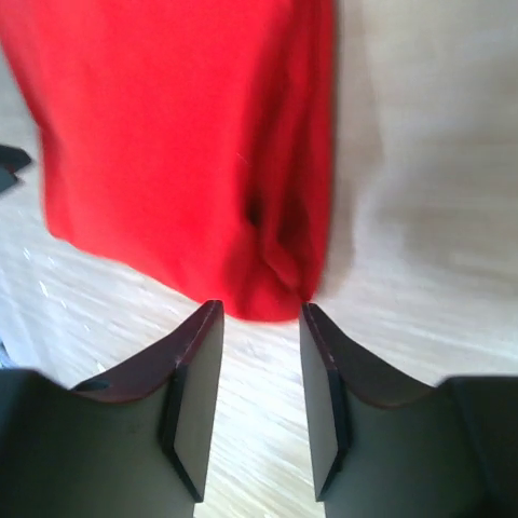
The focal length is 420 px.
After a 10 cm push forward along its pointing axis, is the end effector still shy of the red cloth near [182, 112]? No.
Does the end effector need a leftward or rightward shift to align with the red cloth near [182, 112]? Left.
